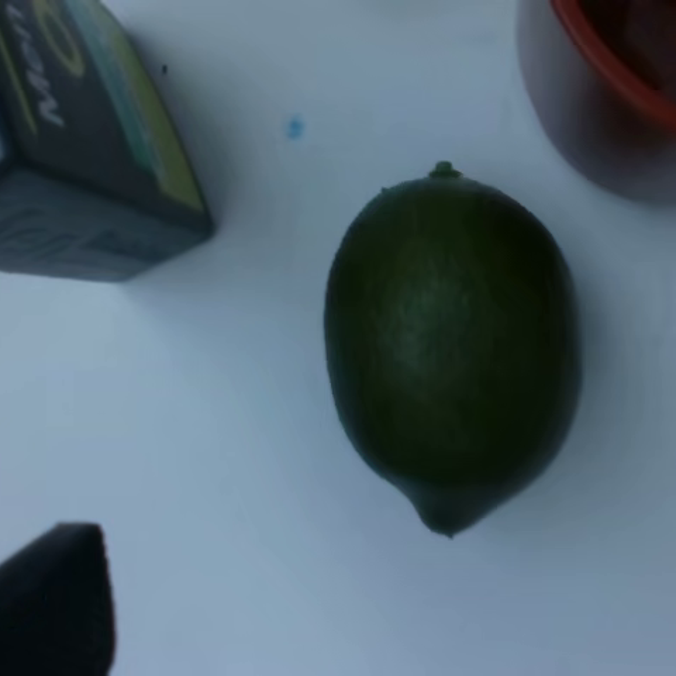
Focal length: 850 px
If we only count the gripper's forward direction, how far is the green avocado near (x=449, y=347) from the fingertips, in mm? 63 mm
